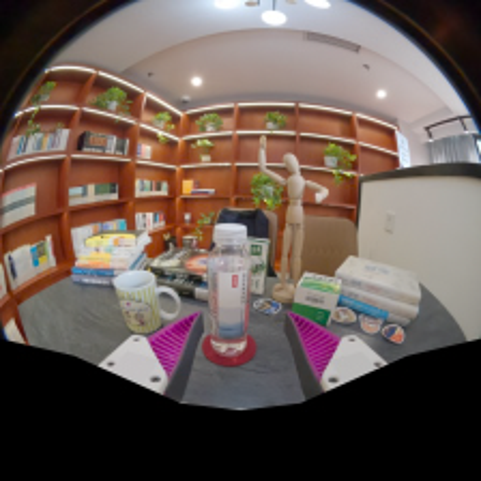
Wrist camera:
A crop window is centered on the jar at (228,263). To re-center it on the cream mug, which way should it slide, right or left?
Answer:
left
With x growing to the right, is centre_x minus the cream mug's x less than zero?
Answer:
no
